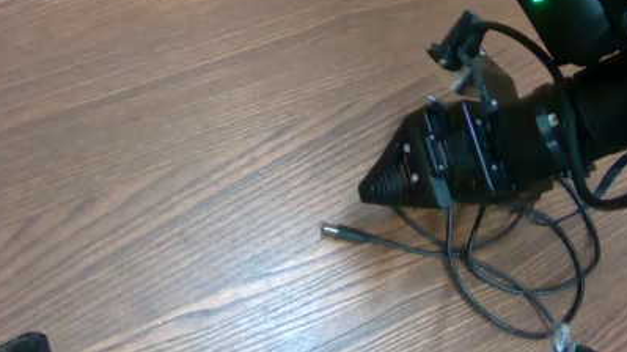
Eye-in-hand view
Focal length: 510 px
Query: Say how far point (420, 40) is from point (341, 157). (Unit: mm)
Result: 174 mm
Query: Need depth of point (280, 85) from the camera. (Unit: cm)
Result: 50.6 cm
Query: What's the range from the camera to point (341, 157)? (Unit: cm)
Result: 48.1 cm
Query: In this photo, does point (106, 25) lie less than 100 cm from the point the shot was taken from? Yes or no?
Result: yes
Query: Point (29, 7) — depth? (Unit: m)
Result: 0.504 m
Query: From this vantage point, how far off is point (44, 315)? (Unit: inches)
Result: 15.3 in
